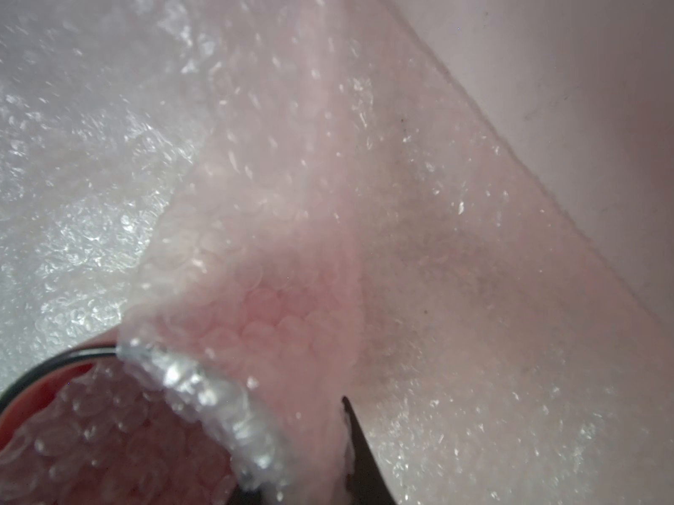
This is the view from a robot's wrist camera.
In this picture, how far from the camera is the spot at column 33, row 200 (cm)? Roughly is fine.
15
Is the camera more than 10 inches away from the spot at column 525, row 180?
No
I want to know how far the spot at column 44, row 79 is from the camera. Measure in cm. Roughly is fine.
14
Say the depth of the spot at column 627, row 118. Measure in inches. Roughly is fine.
5
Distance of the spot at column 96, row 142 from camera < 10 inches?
Yes
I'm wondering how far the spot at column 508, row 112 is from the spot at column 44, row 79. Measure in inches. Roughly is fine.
9
